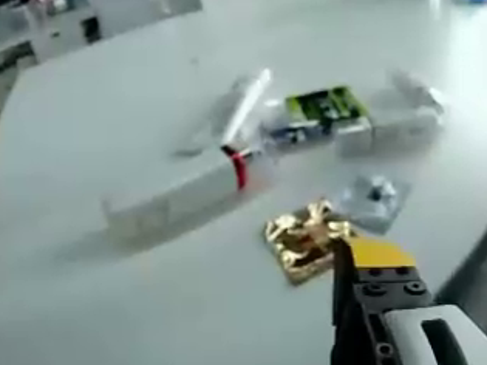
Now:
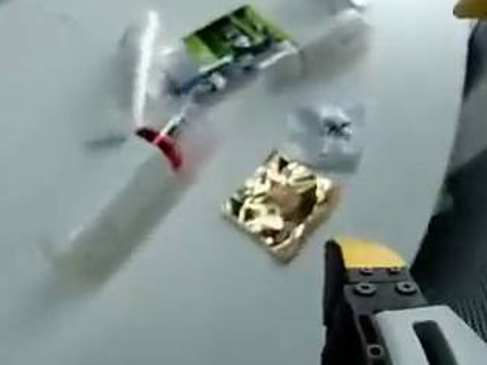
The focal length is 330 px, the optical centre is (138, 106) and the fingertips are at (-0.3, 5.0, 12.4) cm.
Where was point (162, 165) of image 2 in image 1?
[230, 179]
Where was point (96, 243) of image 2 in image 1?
[150, 215]
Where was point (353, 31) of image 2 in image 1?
[423, 125]
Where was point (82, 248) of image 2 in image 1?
[136, 214]
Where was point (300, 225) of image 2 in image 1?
[321, 258]
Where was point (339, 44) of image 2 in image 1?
[407, 132]
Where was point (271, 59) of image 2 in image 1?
[347, 129]
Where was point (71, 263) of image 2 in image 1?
[124, 223]
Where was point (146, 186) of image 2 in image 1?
[208, 190]
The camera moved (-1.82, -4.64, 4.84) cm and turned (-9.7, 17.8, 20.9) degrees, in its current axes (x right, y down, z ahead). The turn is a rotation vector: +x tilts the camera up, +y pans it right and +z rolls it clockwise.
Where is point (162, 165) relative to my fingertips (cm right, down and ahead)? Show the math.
In image 1: (230, 179)
Lens distortion: small
Without the rotation = (230, 179) rotated by (9.7, -17.8, -20.9) degrees = (135, 104)
Parallax in y = 104 - 165 = -61 px
Pixels from centre = 104 - 106 = -2 px
Depth = (focal length · move down - pixels from centre · move ahead) / parallax = (330 · (-4.64) - (-2) · 4.84) / (-61) = (-1531.2 - (-9.68)) / (-61) = -1521.52 / (-61) = 24.9 cm
Right of the camera = (x - centre x) · depth / focal length = (162 - 138) · 24.9 / 330 = 1.8 cm
Down from the camera = (y - centre y) · depth / focal length = (165 - 106) · 24.9 / 330 = 4.5 cm
Offset = (right, down, depth) - fingertips = (1.8, 4.5, 24.9) - (-0.3, 5.0, 12.4) = (2.1, -0.5, 12.5) cm
If I closed now, would that point be between the fingertips? no
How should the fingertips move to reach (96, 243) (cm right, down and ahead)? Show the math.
In image 1: (150, 215)
Lens distortion: large, but it mostly cancels out here
Without the rotation = (150, 215) rotated by (9.7, -17.8, -20.9) degrees = (77, 165)
Parallax in y = 165 - 243 = -78 px
Pixels from centre = 165 - 106 = 59 px
Depth = (focal length · move down - pixels from centre · move ahead) / parallax = (330 · (-4.64) - 59 · 4.84) / (-78) = (-1531.2 - 285.56) / (-78) = -1816.76 / (-78) = 23.3 cm
Right of the camera ≈ -3.2 cm
Down from the camera ≈ 10.3 cm
Offset = (right, down, depth) - fingertips = (-3.2, 10.3, 23.3) - (-0.3, 5.0, 12.4) = (-2.9, 5.3, 10.9) cm
If I closed now, would that point be between the fingertips? no
